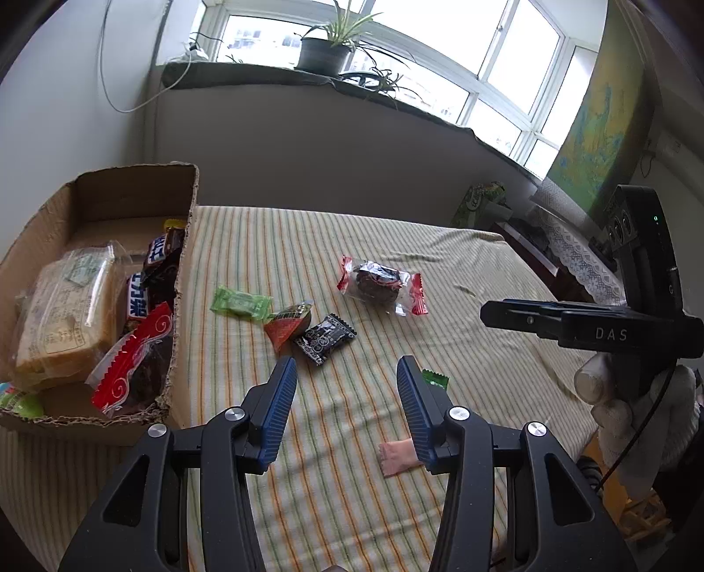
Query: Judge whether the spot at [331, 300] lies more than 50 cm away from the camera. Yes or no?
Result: no
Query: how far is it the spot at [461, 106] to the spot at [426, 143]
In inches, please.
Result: roughly 43.9 in
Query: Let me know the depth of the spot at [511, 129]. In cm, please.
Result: roughly 155.9 cm
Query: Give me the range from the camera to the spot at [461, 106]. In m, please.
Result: roughly 1.370 m
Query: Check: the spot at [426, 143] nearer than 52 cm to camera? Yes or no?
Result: no
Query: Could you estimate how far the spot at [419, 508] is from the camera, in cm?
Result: roughly 12.6 cm
